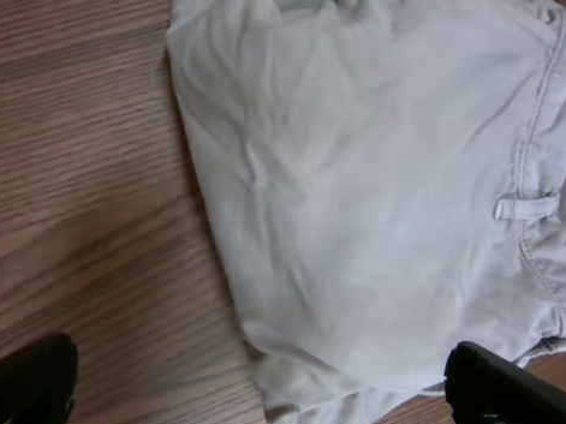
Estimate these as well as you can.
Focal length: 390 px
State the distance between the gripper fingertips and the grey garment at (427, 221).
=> 15.4cm
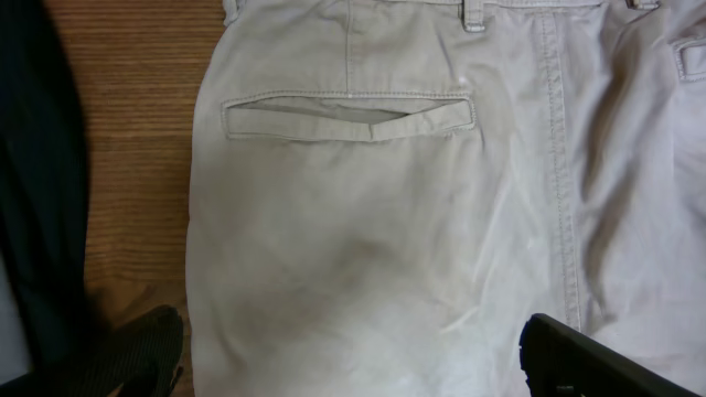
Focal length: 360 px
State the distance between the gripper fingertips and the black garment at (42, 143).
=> 19.6cm
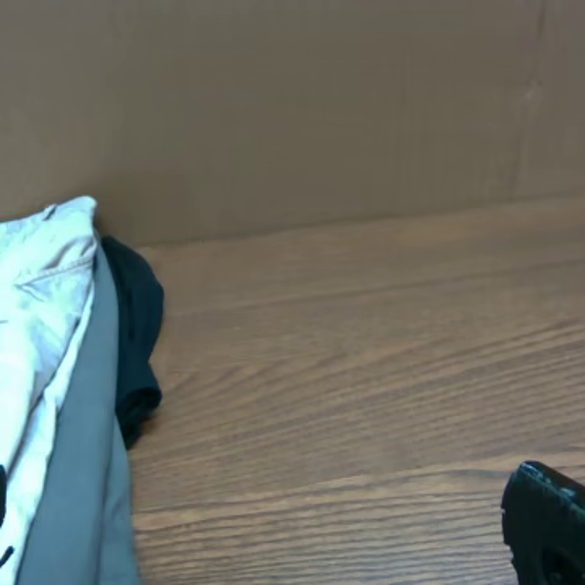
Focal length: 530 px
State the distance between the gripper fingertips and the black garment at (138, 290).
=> 38.7cm
